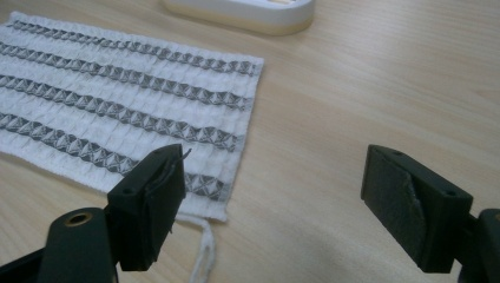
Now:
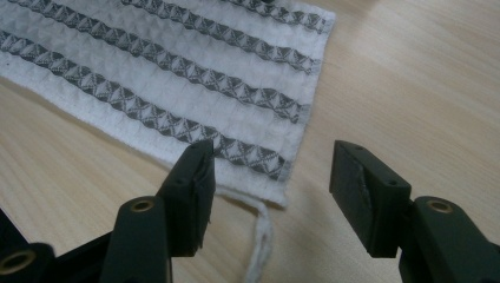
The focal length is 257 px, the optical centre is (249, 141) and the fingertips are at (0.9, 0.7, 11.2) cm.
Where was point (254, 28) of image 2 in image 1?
[197, 80]
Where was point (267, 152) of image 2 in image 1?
[207, 179]
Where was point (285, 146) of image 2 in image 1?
[224, 172]
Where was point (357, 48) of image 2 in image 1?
[287, 84]
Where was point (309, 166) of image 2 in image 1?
[246, 186]
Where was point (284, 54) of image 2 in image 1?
[223, 97]
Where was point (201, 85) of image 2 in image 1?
[154, 132]
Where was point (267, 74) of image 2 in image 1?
[208, 116]
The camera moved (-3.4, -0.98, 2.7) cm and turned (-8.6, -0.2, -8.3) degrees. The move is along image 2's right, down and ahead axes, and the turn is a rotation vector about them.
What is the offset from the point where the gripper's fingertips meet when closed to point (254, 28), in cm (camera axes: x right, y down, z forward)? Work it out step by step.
Match in image 1: (197, 80)
Lens distortion: small
Without the rotation = (197, 80) rotated by (8.6, 0.2, 8.3) degrees = (208, 30)
Disparity in x = 208 - 254 = -46 px
Pixels from centre = 208 - 249 = -41 px
Depth = (focal length · move right - pixels from centre · move ahead) / disparity = (257 · (-3.4) - (-41) · 2.7) / (-46) = (-873.8 - (-110.7)) / (-46) = -763.1 / (-46) = 16.6 cm
Right of the camera = (x - centre x) · depth / focal length = (254 - 249) · 16.6 / 257 = 0.3 cm
Down from the camera = (y - centre y) · depth / focal length = (28 - 141) · 16.6 / 257 = -7.3 cm
From the fingertips = (right, down, depth) - fingertips = (0.3, -7.3, 16.6) - (0.9, 0.7, 11.2) = (-0.6, -8.0, 5.4) cm
Would closing now pinch that exact spot? no
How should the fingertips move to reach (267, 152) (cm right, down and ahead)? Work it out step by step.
Match in image 1: (207, 179)
Lens distortion: small
Without the rotation = (207, 179) rotated by (8.6, 0.2, 8.3) degrees = (206, 134)
Disparity in x = 206 - 267 = -61 px
Pixels from centre = 206 - 249 = -43 px
Depth = (focal length · move right - pixels from centre · move ahead) / disparity = (257 · (-3.4) - (-43) · 2.7) / (-61) = (-873.8 - (-116.1)) / (-61) = -757.7 / (-61) = 12.4 cm
Right of the camera = (x - centre x) · depth / focal length = (267 - 249) · 12.4 / 257 = 0.9 cm
Down from the camera = (y - centre y) · depth / focal length = (152 - 141) · 12.4 / 257 = 0.5 cm
From the fingertips = (right, down, depth) - fingertips = (0.9, 0.5, 12.4) - (0.9, 0.7, 11.2) = (0.0, -0.2, 1.2) cm
Would closing now pinch that exact spot? maybe
